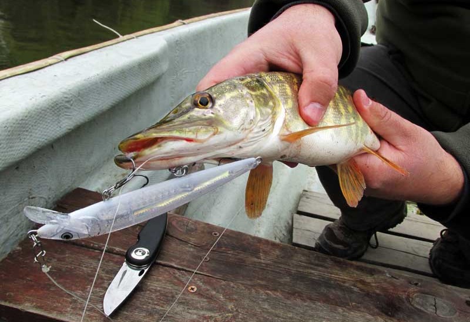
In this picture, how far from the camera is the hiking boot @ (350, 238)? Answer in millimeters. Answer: About 1191mm
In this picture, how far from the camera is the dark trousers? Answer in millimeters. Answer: About 1155mm
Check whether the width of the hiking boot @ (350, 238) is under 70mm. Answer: No
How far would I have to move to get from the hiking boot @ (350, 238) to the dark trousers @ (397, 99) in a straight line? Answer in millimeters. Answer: About 370mm
